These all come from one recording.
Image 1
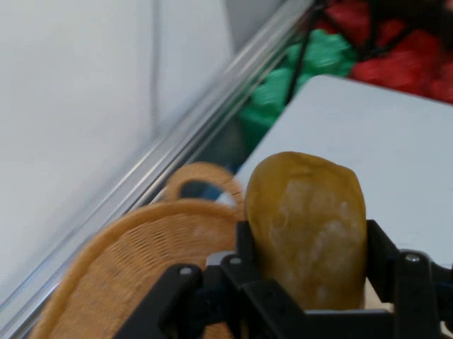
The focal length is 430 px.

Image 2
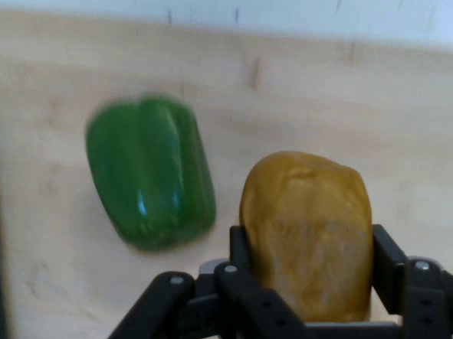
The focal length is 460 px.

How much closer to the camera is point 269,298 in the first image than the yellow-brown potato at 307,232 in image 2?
4.9 cm
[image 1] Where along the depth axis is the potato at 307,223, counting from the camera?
around 15.5 cm
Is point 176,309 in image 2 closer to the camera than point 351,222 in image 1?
yes
